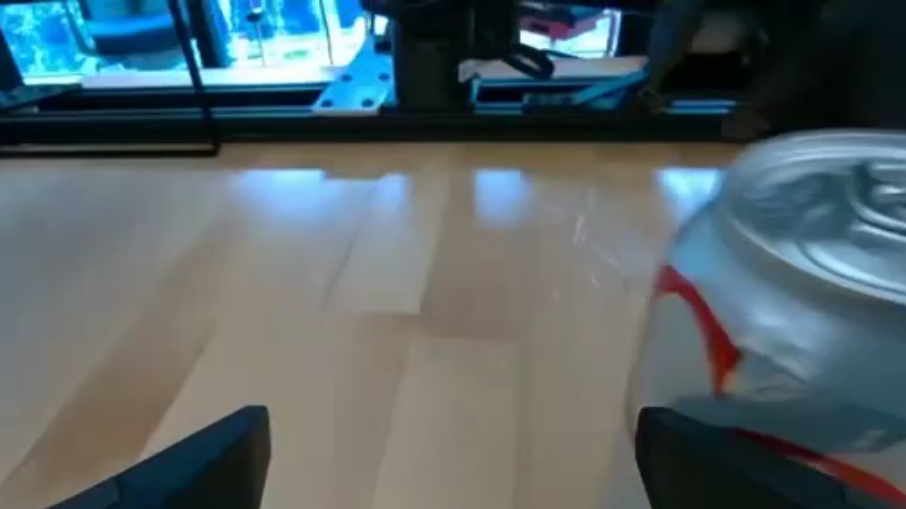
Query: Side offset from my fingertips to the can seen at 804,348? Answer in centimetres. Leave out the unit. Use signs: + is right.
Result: 5.2
